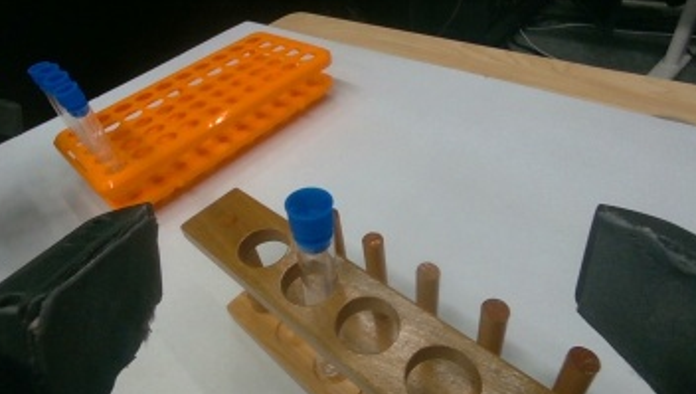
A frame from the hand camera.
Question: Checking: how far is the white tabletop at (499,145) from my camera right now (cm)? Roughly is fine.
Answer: 35

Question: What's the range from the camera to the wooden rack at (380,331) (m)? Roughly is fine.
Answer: 0.16

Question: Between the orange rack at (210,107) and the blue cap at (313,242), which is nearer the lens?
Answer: blue cap

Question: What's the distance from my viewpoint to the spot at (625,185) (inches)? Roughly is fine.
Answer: 12

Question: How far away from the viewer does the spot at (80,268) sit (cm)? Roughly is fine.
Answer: 6

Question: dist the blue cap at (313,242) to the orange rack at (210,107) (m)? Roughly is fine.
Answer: 0.26

